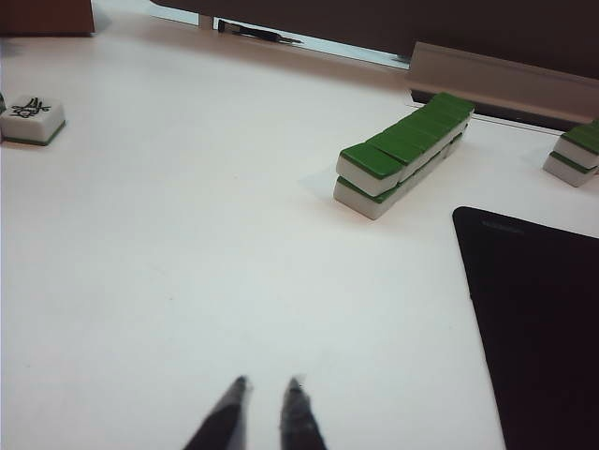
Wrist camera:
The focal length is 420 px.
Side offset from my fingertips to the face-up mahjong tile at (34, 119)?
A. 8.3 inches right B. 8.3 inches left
B. 8.3 inches left
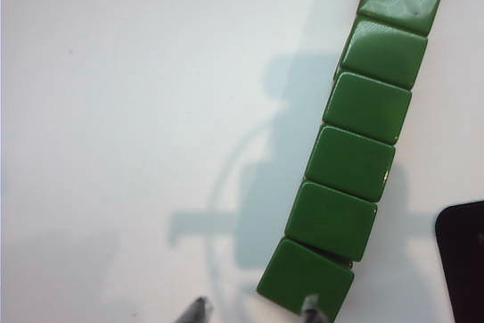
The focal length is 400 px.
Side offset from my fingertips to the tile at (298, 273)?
0.4 inches right.
